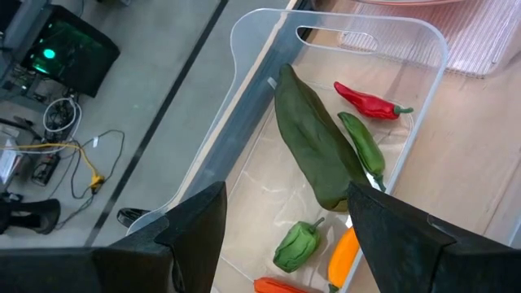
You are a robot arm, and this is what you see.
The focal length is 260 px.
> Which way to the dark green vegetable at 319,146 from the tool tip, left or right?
right
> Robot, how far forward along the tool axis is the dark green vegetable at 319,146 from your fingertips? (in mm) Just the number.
76
